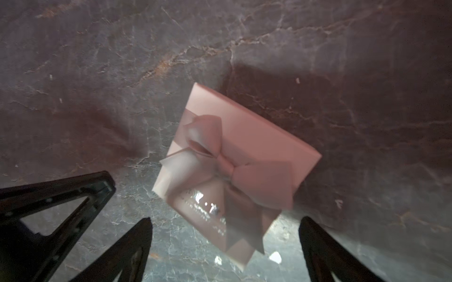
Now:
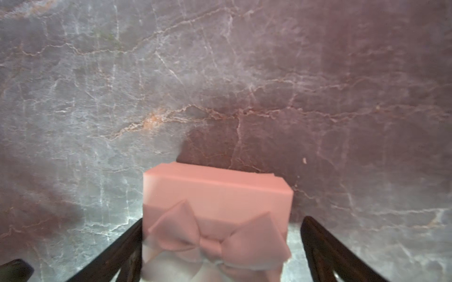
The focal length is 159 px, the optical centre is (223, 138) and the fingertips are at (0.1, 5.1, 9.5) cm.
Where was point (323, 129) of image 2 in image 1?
[316, 44]
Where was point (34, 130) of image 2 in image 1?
[86, 90]
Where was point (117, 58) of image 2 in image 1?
[135, 20]
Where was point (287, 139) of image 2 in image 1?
[278, 61]
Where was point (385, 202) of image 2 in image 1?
[397, 114]
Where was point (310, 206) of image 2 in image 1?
[306, 127]
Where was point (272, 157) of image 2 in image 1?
[265, 82]
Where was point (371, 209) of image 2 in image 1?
[379, 125]
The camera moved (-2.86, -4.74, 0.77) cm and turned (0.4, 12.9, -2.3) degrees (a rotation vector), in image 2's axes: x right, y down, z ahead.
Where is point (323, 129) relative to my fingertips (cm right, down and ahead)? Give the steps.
Same point in image 1: (316, 44)
Lens distortion: small
Corrected for the turn = (316, 44) rotated by (-0.4, -12.9, 2.3) degrees = (276, 57)
Parallax in y = 57 - 129 = -72 px
Pixels from centre = 57 - 138 = -81 px
Depth = (focal length * move down - pixels from centre * move ahead) / parallax = (159 * (-4.74) - (-81) * 0.77) / (-72) = (-753.66 - (-62.37)) / (-72) = -691.29 / (-72) = 9.6 cm
Right of the camera = (x - centre x) * depth / focal length = (323 - 223) * 9.6 / 159 = 6.0 cm
Down from the camera = (y - centre y) * depth / focal length = (129 - 138) * 9.6 / 159 = -0.5 cm
From the fingertips = (right, down, depth) - fingertips = (6.0, -0.5, 9.6) - (0.1, 5.1, 9.5) = (5.9, -5.6, 0.1) cm
Between the fingers? no
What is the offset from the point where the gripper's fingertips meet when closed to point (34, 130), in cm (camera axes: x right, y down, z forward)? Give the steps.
Same point in image 1: (86, 90)
Lens distortion: small
Corrected for the turn = (86, 90) rotated by (-0.4, -12.9, 2.3) degrees = (10, 70)
Parallax in y = 70 - 130 = -60 px
Pixels from centre = 70 - 138 = -68 px
Depth = (focal length * move down - pixels from centre * move ahead) / parallax = (159 * (-4.74) - (-68) * 0.77) / (-60) = (-753.66 - (-52.36)) / (-60) = -701.3 / (-60) = 11.7 cm
Right of the camera = (x - centre x) * depth / focal length = (34 - 223) * 11.7 / 159 = -13.9 cm
Down from the camera = (y - centre y) * depth / focal length = (130 - 138) * 11.7 / 159 = -0.6 cm
From the fingertips = (right, down, depth) - fingertips = (-13.9, -0.6, 11.7) - (0.1, 5.1, 9.5) = (-14.0, -5.7, 2.2) cm
Between the fingers? no
